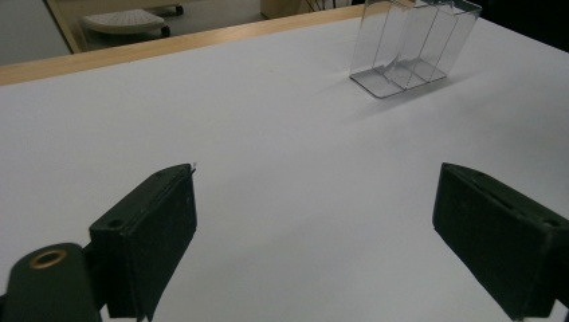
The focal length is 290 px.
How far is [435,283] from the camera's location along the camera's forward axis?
7.55 inches

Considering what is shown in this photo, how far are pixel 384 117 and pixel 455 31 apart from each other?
0.126 m

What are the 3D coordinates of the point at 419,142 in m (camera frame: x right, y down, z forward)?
(0.133, -0.018, 0.288)

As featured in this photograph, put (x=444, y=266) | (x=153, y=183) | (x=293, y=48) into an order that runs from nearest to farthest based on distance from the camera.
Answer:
1. (x=153, y=183)
2. (x=444, y=266)
3. (x=293, y=48)

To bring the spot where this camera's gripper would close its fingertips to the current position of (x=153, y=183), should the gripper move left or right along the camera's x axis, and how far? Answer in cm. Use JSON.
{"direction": "left", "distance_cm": 4.6}

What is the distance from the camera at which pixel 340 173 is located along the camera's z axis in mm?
255

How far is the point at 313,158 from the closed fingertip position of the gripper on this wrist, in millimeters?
154

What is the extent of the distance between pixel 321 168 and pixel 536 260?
0.650 ft

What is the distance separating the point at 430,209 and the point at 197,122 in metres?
0.226

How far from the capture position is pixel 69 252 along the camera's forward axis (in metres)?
0.061

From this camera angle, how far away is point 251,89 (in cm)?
33.9

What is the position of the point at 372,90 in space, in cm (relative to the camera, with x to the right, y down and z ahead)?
(10.2, -8.3, 34.0)

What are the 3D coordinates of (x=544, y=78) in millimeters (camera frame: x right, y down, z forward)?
(350, -112, 390)

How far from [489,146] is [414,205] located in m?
0.125

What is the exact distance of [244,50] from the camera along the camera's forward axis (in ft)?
1.316

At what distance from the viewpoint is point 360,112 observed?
1.047 feet

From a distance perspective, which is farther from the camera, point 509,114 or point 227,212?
point 509,114

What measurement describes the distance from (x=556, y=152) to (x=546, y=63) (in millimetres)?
219

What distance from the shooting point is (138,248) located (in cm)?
6.4

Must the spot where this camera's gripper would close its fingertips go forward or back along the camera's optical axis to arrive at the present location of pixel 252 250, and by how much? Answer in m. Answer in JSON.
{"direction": "forward", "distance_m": 0.089}

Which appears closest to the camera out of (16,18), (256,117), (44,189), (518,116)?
(44,189)

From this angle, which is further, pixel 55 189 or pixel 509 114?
pixel 509 114

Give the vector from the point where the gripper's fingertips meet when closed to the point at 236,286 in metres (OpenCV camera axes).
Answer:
(-0.040, 0.072, 0.071)

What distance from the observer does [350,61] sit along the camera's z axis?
0.397 m

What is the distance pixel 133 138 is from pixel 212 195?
0.343 ft

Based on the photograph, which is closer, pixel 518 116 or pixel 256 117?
pixel 256 117

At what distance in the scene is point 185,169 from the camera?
8.9cm
